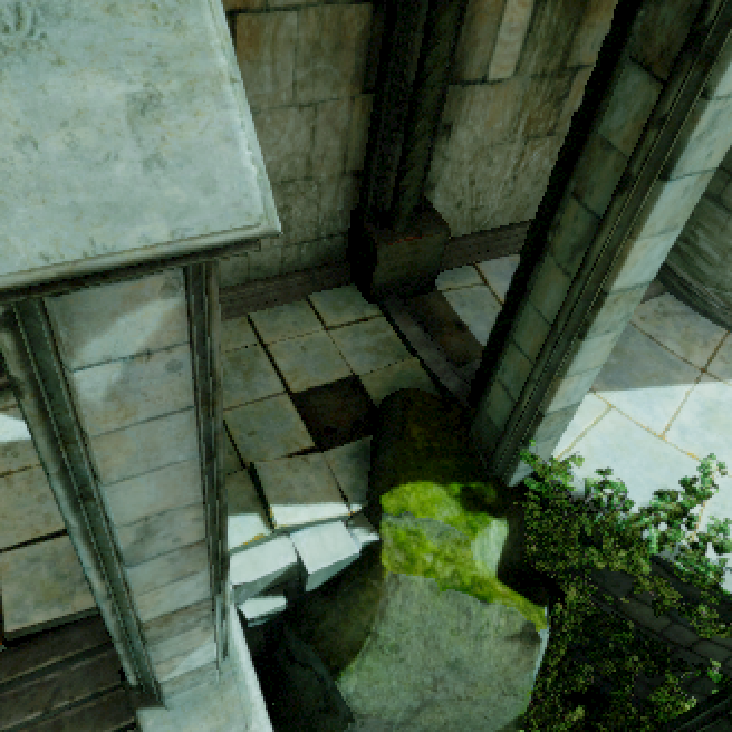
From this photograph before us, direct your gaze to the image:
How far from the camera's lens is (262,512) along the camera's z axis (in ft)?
22.6

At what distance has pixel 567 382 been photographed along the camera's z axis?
6360 mm

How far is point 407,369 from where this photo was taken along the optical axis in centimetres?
829

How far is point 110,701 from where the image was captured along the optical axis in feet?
20.5

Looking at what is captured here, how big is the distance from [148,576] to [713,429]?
6967mm

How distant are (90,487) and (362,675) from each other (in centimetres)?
458

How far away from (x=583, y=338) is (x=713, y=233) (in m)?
4.96

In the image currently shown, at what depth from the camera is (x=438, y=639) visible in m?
6.96

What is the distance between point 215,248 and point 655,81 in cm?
348

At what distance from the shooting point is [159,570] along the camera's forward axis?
418 centimetres

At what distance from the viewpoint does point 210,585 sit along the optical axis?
482cm

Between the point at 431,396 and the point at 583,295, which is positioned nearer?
the point at 583,295

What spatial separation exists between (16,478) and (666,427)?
23.3 feet

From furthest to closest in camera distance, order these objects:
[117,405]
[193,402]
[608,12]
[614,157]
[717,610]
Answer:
[608,12], [717,610], [614,157], [193,402], [117,405]

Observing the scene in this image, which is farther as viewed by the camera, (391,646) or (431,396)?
(431,396)

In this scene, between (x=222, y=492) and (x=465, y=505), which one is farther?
(x=465, y=505)

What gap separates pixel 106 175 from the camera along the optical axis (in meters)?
1.95

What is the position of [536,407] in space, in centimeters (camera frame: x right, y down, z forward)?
(159, 40, 664)

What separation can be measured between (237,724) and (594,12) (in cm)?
838

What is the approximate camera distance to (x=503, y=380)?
268 inches

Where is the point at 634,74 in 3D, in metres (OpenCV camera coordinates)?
(1.70, -1.82, 4.62)

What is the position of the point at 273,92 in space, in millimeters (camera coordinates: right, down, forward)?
(-906, -2652, 7121)

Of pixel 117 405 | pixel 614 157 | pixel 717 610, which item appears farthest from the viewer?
pixel 717 610
